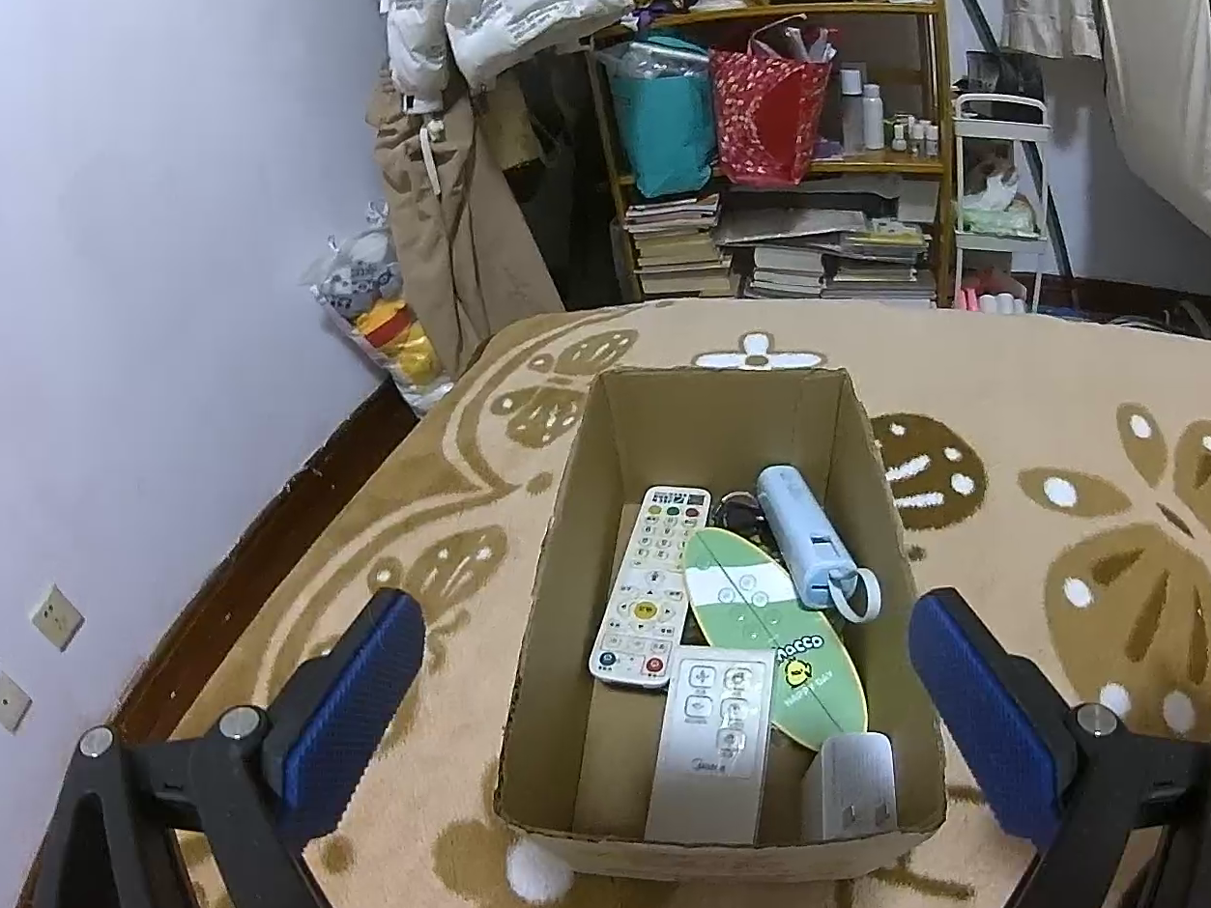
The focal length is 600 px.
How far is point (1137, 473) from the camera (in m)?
0.346
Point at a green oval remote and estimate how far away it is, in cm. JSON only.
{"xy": [772, 639], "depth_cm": 27.7}
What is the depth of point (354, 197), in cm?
116.6
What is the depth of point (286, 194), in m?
1.000
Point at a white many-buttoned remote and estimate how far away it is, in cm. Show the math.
Pixel: (647, 581)
Edges: (615, 575), (687, 595)
Size in pixels = √((687 − 615)² + (595 − 575)²) = 75 px
Physical size ≈ 4.1 cm
Depth = focal length × physical size ÷ size in pixels = 600 × 4.1 ÷ 75 = 32.8 cm
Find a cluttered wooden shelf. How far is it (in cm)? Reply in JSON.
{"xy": [937, 82], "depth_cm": 92.4}
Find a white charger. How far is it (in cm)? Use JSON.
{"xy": [855, 783], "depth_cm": 18.9}
